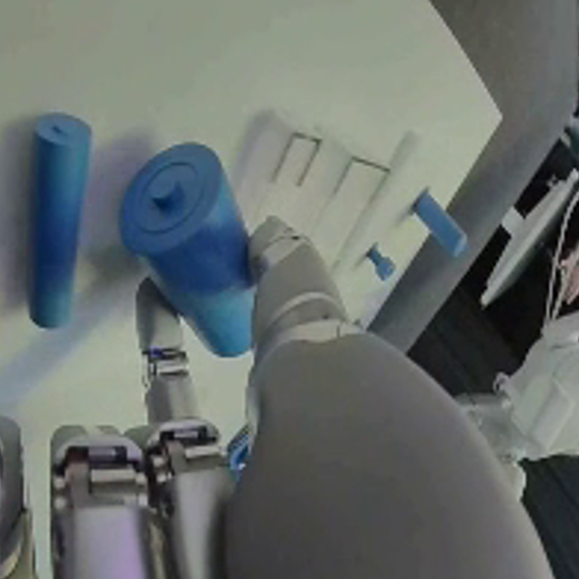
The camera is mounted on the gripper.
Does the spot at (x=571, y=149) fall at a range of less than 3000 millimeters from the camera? Yes
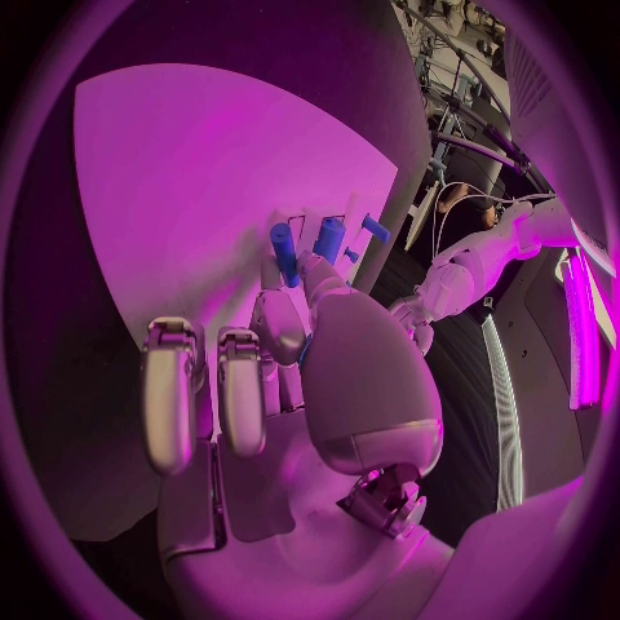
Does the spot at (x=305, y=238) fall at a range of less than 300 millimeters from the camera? Yes
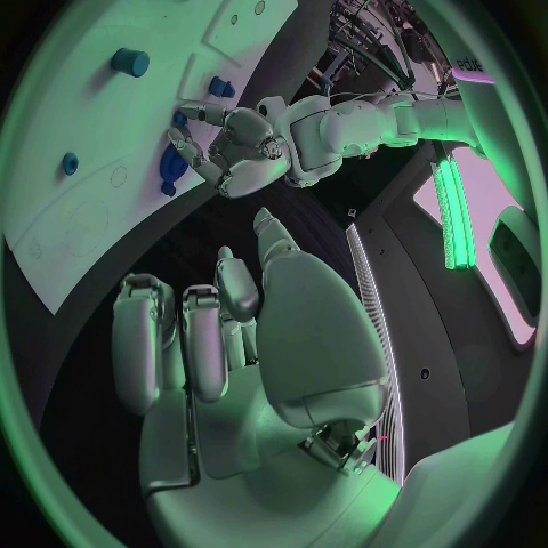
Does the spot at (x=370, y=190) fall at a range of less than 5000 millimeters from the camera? Yes
